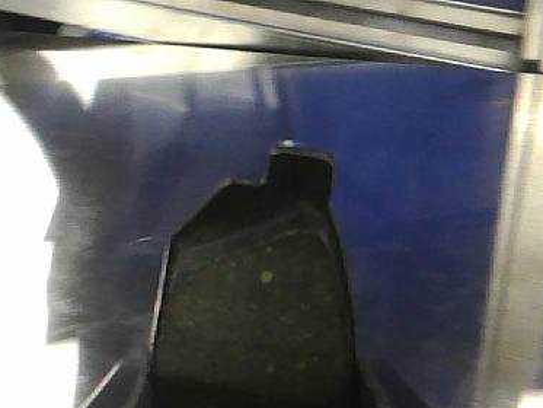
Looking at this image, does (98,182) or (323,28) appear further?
(323,28)

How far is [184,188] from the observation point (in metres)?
0.55

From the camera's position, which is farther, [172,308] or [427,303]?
[427,303]

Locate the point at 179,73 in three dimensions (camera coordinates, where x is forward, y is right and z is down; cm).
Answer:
(66.5, -8.4, -11.9)

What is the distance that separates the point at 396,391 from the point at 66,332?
1.297 ft

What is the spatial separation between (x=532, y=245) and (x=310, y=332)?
39.8 centimetres

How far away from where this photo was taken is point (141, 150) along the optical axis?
592 millimetres

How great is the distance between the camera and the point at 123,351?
1.478 feet

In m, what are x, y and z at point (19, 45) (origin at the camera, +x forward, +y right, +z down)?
(0.733, -0.253, -0.159)

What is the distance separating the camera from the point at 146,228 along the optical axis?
0.53 m

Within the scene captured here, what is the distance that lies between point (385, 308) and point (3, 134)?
0.37 m

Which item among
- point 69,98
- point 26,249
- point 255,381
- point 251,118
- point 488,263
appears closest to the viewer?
point 255,381

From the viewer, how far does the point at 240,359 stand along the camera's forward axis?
115 millimetres

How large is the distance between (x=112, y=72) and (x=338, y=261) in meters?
0.60

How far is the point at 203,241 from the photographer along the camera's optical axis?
4.67 inches

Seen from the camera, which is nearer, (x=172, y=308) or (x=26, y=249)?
(x=172, y=308)

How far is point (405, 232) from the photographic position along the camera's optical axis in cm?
49.6

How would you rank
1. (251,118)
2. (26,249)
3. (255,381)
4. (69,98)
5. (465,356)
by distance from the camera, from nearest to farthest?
(255,381) < (465,356) < (26,249) < (251,118) < (69,98)

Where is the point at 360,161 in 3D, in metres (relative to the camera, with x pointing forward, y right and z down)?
(0.554, 0.067, -0.032)

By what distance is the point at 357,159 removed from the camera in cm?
55.4

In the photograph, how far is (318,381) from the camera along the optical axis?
4.49 inches

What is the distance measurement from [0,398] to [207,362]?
1.221 feet

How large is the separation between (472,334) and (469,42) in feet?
1.00
